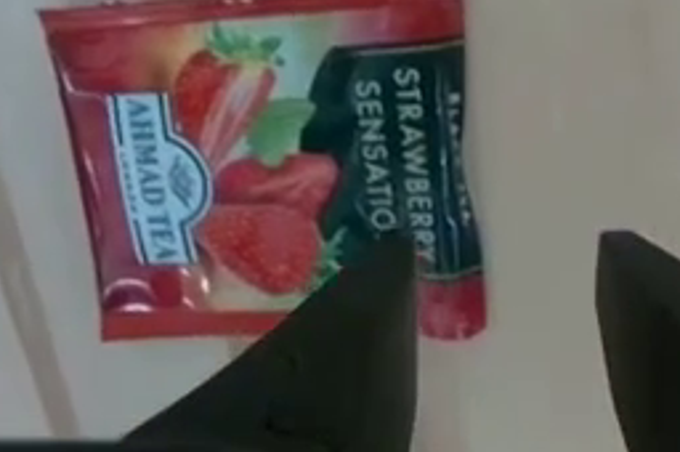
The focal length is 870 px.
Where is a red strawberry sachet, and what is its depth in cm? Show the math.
Position in the image: (258, 105)
Edge pixels: (81, 180), (460, 154)
Span in the image = sqrt((460 - 81)^2 + (180 - 154)^2) = 380 px
Physical span: about 6.9 cm
Distance from the camera = focal length * physical span / span in the image = 870 * 6.9 / 380 = 15.8 cm
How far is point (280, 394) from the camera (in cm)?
6.4
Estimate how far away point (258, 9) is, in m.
0.147
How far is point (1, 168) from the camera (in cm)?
16.6
